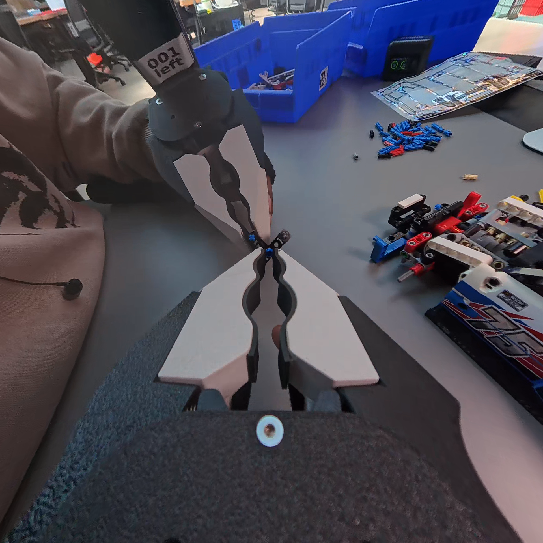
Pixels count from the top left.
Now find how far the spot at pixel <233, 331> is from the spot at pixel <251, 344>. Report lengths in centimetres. 0.9 cm
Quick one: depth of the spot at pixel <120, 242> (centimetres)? 27.3 cm
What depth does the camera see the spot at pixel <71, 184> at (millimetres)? 319 mm
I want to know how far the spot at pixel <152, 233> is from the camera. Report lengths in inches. 10.9 in
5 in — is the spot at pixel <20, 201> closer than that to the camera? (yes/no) no
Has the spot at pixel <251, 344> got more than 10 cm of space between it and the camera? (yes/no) no
